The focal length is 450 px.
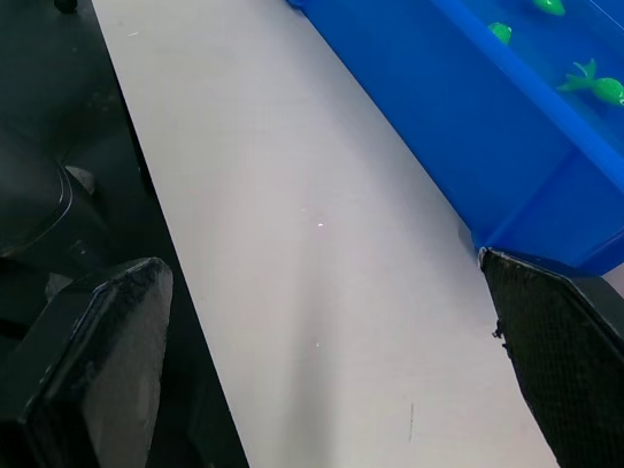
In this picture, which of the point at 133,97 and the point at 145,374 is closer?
the point at 145,374

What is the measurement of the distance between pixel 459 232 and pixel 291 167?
0.10m

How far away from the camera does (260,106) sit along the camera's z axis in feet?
0.87

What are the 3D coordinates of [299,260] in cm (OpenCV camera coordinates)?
(-0.6, 1.3, 21.8)

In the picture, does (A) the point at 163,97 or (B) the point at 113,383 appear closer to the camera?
(B) the point at 113,383

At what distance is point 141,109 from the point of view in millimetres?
249

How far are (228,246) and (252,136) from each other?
71 mm

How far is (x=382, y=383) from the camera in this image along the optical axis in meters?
0.20

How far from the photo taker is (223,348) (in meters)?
0.19

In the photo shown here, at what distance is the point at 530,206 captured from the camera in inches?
8.18

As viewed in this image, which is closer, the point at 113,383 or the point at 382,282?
the point at 113,383

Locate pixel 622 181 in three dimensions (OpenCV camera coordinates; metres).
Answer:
(0.111, -0.019, 0.164)

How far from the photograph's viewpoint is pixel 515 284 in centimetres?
8.9

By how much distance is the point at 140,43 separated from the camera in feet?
0.91

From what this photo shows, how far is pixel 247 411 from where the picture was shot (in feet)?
0.60

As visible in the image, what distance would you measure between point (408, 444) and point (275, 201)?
12.5 cm

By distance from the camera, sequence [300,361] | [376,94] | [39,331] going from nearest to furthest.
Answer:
[39,331] < [300,361] < [376,94]

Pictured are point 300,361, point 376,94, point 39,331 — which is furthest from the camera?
point 376,94

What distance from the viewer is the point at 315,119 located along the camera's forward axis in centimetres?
26.5

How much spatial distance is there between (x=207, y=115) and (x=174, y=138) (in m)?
0.03

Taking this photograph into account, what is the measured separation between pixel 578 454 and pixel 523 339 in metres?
0.02

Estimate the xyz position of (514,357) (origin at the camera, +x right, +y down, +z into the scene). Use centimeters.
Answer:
(4.0, 2.4, 9.1)

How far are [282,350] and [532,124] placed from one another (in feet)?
0.47
